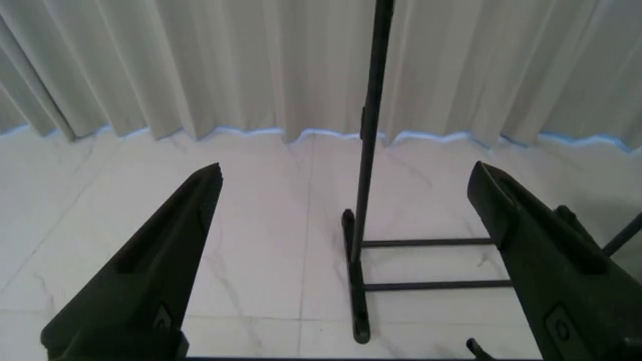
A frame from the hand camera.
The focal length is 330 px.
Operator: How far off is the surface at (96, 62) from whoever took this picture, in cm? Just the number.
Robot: 115.8
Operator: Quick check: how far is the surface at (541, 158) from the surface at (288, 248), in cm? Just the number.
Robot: 109.2
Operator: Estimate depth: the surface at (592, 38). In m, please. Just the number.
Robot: 1.086
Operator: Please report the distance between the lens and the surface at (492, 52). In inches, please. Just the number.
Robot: 45.3
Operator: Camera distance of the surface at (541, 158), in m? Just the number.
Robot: 1.313
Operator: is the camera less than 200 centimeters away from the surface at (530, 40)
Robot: yes
